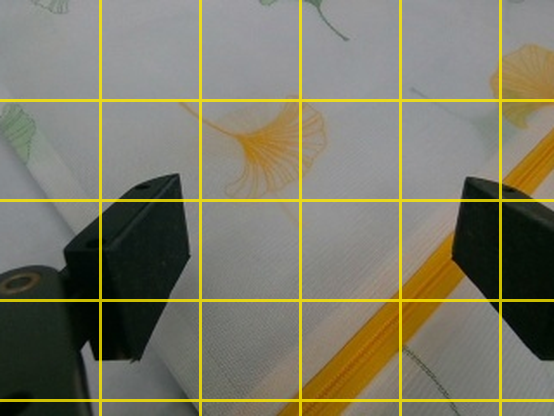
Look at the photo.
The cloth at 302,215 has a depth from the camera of 5.3 in.
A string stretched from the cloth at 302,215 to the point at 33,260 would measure 3.5 in.
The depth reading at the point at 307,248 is 5.0 in.
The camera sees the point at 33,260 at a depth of 4.9 in.
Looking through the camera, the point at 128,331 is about 2.9 in away.
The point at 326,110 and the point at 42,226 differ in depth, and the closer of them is the point at 42,226.
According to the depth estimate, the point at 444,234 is 5.2 in from the camera.
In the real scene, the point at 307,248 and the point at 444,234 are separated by 1.9 in, point to point.
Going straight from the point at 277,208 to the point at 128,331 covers 2.8 in.
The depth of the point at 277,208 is 5.3 in.
